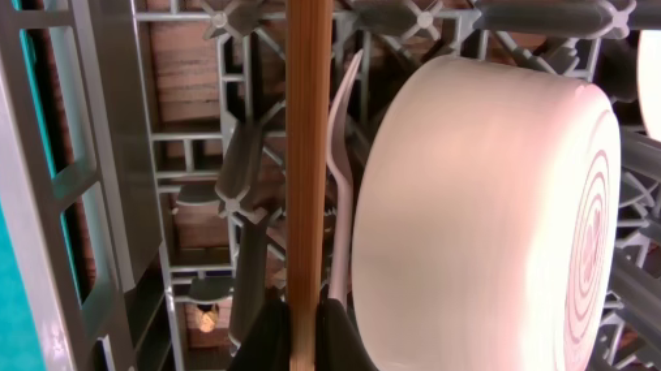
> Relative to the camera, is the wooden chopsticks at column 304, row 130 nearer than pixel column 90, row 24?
Yes.
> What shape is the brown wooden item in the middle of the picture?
It is long, straight and narrow, like a stick.
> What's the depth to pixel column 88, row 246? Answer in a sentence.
The depth of pixel column 88, row 246 is 22.3 cm.
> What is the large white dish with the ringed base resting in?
A grey rack
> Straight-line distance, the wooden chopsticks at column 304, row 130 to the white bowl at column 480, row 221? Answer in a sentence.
Going straight from the wooden chopsticks at column 304, row 130 to the white bowl at column 480, row 221 covers 5.6 cm.
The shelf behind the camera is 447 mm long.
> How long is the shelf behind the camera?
447 mm
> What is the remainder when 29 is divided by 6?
5
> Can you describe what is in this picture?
A grey rack holds a large white dish and a thin pale utensil, with a brown wooden stick in front and dark gripper tips at the bottom edge.
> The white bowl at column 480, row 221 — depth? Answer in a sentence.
In camera coordinates, the white bowl at column 480, row 221 has a depth of 10.7 cm.
